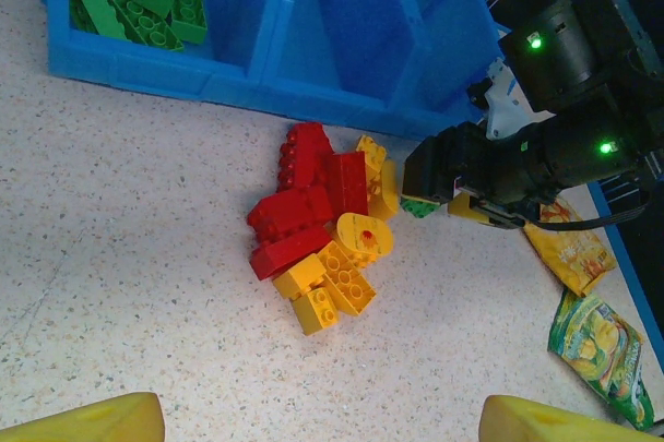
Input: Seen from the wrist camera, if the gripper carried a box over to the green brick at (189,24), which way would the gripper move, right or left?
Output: left
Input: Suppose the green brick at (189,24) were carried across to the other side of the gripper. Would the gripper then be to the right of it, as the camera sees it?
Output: no
